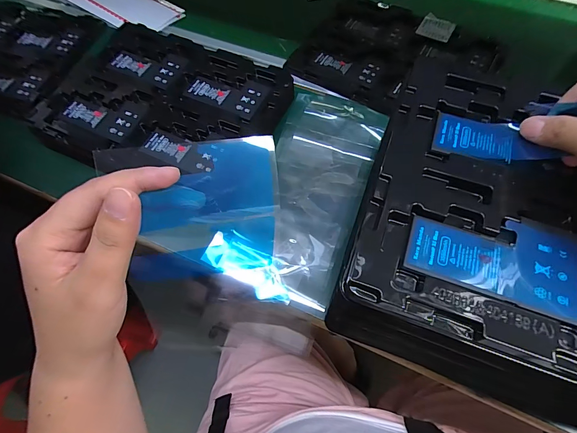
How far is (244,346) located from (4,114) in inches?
19.03

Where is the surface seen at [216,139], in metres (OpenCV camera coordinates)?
(-0.087, -0.093, 0.401)

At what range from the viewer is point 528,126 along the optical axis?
0.758 ft

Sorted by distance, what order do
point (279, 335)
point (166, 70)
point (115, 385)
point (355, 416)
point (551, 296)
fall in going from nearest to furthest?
1. point (551, 296)
2. point (115, 385)
3. point (355, 416)
4. point (166, 70)
5. point (279, 335)

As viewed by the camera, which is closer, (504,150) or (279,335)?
(504,150)

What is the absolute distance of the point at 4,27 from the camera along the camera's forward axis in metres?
0.529

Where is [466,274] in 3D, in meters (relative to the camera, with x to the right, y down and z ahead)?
(0.109, 0.035, 0.204)

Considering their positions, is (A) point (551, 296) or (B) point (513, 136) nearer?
(A) point (551, 296)

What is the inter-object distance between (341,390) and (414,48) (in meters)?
0.537

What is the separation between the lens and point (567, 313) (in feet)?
0.631

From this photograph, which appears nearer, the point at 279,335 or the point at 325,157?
the point at 325,157

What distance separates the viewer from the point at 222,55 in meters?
0.459

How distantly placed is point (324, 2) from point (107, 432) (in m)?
0.657

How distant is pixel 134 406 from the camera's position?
0.813ft

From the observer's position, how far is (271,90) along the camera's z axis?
432 millimetres

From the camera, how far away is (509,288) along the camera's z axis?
7.84 inches

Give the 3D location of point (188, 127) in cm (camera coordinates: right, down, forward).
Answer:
(-12.3, -11.0, 40.7)

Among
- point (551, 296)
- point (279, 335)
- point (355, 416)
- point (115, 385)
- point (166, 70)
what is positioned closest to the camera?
point (551, 296)

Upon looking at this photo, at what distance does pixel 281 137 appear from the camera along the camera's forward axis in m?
0.423

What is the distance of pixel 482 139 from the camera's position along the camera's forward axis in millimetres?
248

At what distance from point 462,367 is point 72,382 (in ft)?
1.077

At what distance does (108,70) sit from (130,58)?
33 millimetres

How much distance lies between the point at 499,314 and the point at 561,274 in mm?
54
